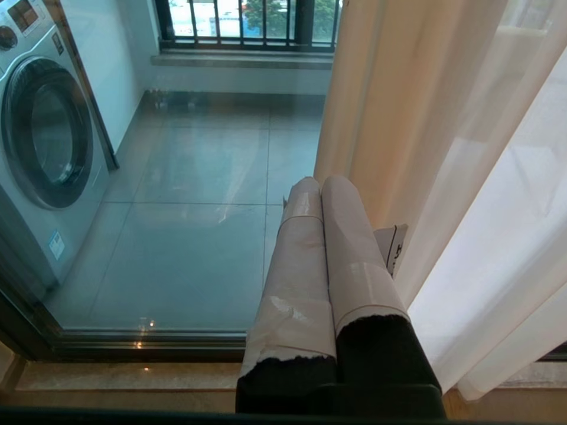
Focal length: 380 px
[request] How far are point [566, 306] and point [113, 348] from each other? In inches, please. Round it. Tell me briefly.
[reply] roughly 38 in
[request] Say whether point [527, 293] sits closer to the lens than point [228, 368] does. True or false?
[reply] true
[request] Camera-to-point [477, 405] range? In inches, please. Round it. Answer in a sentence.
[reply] That's 38 in.
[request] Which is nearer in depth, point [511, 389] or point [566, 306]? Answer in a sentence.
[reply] Point [566, 306] is the nearer one.
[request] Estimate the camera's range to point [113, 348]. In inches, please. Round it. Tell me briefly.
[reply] 37 in.
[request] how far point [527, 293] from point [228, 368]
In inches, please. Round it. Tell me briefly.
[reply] Looks like 26 in.
